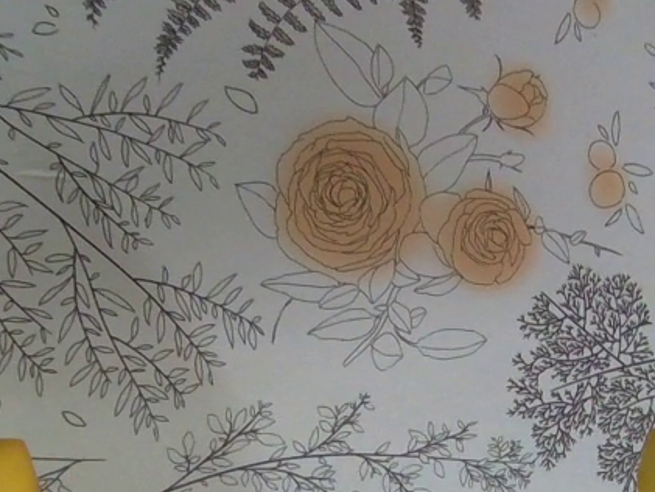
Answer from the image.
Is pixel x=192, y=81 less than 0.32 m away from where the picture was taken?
Yep.
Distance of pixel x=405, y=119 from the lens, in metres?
0.160 m.
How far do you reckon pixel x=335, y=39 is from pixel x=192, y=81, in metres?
0.038 m.
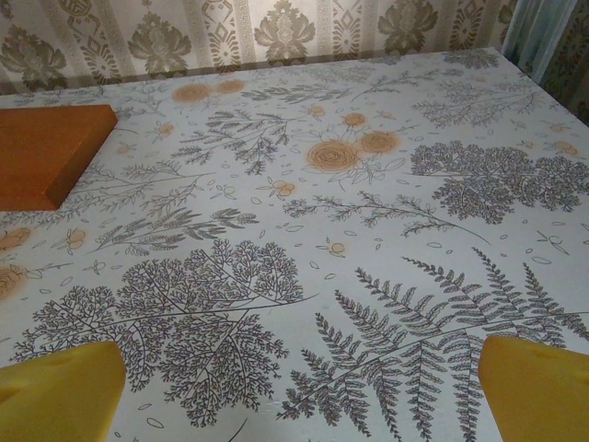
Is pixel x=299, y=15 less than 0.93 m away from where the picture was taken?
Yep.
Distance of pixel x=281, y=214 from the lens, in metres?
0.247 m.
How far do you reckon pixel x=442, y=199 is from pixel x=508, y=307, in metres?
0.085 m.
